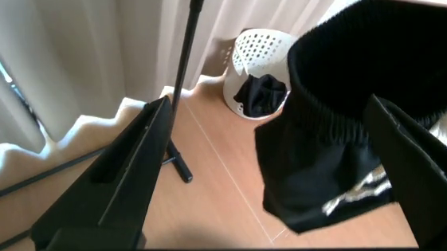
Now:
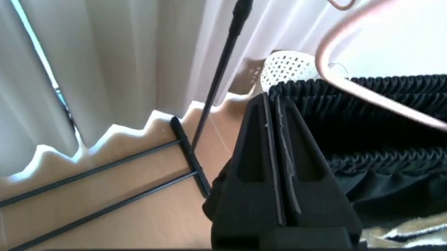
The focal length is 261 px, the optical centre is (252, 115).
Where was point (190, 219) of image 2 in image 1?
[171, 204]
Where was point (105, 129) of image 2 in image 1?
[73, 121]
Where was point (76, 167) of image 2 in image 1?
[46, 163]
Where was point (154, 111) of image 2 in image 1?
[124, 99]
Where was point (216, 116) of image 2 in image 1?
[190, 100]
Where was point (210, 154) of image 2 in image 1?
[187, 139]
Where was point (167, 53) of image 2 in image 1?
[131, 37]
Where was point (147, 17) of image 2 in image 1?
out of view
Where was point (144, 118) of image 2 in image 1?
[114, 106]
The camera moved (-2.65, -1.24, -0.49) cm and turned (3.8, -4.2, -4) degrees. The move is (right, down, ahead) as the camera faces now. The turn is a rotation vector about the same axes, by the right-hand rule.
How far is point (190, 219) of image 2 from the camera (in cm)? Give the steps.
Match in image 1: (171, 204)
Lens distortion: small
Corrected for the turn = (171, 204) rotated by (-3.8, 4.2, 4) degrees = (183, 216)
Shift in x = 183 - 190 = -7 px, too small to triangulate
Depth ~ 106.6 cm
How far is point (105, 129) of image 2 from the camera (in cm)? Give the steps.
Match in image 1: (73, 121)
Lens distortion: small
Corrected for the turn = (73, 121) rotated by (-3.8, 4.2, 4) degrees = (99, 126)
Shift in x = 99 - 105 = -6 px, too small to triangulate
Depth ~ 112.2 cm
